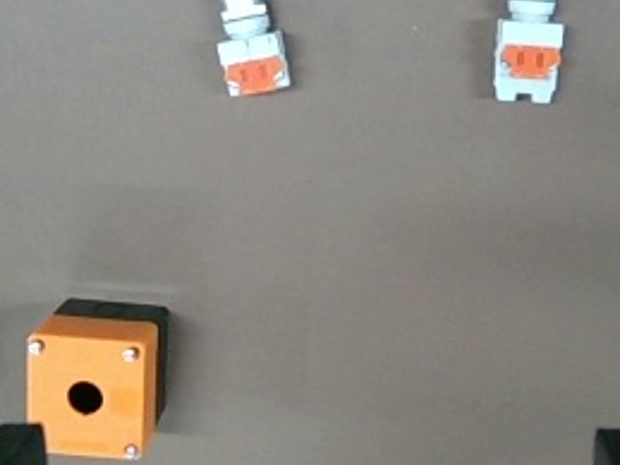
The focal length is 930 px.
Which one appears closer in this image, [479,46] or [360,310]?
[479,46]

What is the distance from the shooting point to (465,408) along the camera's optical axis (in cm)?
64.0

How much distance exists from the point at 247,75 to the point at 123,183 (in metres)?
0.118

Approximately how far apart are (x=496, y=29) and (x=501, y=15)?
0.41 inches

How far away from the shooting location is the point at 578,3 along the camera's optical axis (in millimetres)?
559

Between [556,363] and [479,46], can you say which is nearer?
[479,46]

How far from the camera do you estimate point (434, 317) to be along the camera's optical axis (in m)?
0.624

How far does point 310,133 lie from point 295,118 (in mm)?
13

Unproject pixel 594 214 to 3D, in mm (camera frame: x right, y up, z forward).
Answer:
(186, 12, 595)

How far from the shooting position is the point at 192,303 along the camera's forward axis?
63.7cm

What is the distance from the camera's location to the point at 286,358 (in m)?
0.641

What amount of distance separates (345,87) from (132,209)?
0.532ft

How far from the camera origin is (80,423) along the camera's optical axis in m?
0.603

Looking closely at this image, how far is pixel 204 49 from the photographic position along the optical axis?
0.587 m

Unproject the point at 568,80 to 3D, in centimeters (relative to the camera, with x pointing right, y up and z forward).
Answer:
(16.4, 9.6, 57.3)

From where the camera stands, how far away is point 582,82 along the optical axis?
1.877ft

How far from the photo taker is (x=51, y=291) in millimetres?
643

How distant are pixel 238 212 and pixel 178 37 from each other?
11.9cm

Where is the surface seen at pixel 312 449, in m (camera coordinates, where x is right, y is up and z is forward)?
(0.003, -0.147, 0.658)

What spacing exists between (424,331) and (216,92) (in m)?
0.210
